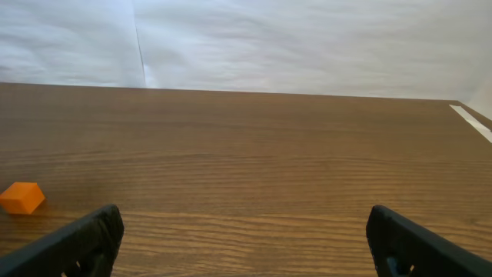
Does aligning the hand with the orange cube near (23,196) involve moving right? (yes/no) No.
How far does the TCP still need to travel forward to reach the level of the orange cube near (23,196), in cm? 12 cm.
